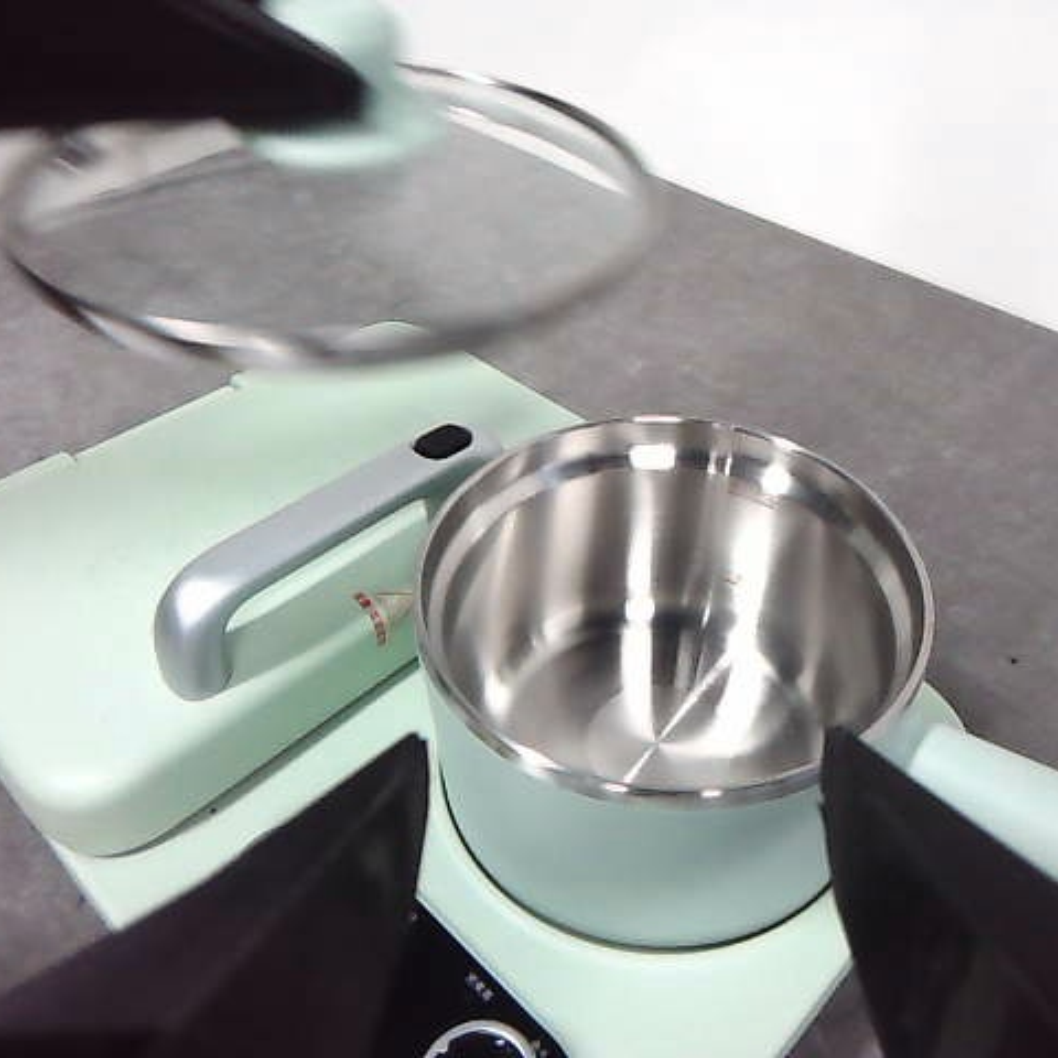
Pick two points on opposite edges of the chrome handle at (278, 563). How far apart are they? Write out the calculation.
Real size ≈ 12.6 cm
Edge pixels: (161, 663), (442, 425)
Size in the image = √((442 − 161)² + (663 − 425)²) = 368 px
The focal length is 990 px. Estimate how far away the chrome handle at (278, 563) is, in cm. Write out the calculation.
Depth = focal length × real size / size in the image = 990 × 12.6 / 368 = 33.9 cm
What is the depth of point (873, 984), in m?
0.104
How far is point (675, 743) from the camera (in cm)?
35.7
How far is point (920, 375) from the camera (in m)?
0.643
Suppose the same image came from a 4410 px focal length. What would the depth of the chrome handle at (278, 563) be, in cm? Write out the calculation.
Depth = focal length × real size / size in the image = 4410 × 12.6 / 368 = 151.0 cm
